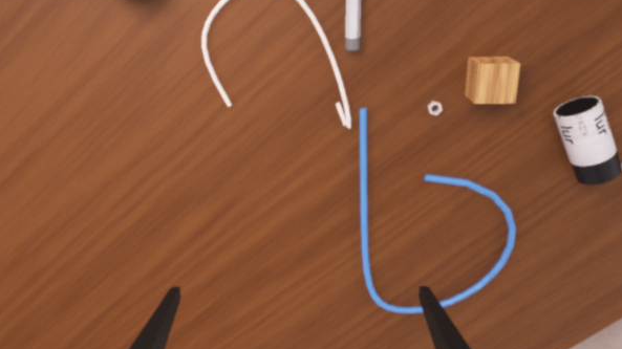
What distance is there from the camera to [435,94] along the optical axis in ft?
1.356

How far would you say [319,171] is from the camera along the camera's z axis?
441 millimetres

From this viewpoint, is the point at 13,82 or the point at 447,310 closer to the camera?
the point at 13,82

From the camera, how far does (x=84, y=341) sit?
0.516 m

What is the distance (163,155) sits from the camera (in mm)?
439

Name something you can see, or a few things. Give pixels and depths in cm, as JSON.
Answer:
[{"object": "battery", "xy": [587, 140], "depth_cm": 39.0}, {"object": "cube", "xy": [492, 80], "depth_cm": 37.9}, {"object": "nut", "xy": [436, 111], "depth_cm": 41.5}, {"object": "pencil", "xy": [352, 17], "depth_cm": 38.3}]

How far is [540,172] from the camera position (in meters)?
0.435

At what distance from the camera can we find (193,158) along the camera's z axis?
0.440 meters

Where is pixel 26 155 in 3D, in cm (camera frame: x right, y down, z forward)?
(-24.5, -1.6, 44.3)

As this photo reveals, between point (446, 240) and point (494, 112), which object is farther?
point (446, 240)

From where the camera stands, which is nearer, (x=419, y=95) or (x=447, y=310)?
(x=419, y=95)

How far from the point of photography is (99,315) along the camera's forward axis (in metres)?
0.504

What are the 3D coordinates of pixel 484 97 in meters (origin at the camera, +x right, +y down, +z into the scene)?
(0.127, -0.056, 0.384)

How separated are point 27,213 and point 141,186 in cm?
11.1

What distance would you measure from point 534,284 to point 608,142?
0.151 m

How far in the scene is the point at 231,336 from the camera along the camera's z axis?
508 mm

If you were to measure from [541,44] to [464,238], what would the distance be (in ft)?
0.564
